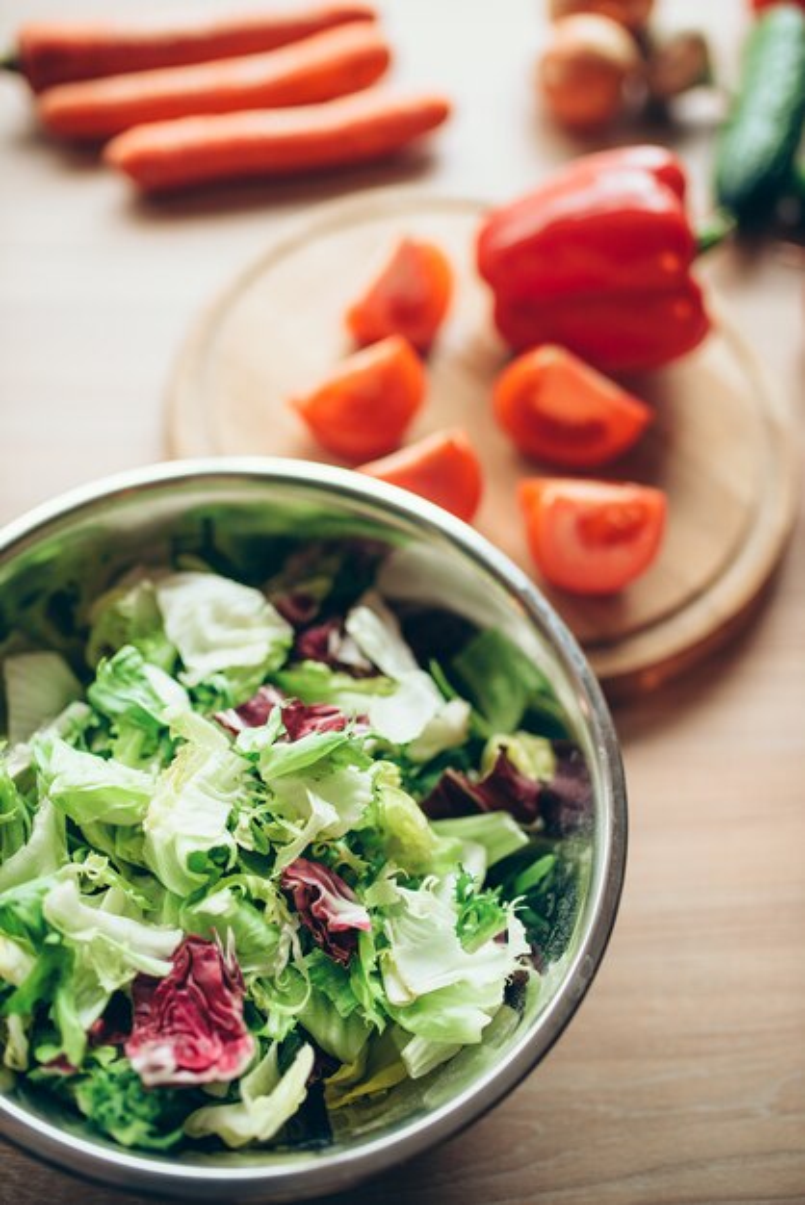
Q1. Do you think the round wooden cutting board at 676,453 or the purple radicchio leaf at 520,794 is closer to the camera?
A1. the purple radicchio leaf

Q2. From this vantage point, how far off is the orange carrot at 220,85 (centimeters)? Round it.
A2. 89 centimeters

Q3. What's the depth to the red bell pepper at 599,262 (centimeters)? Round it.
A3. 82 centimeters

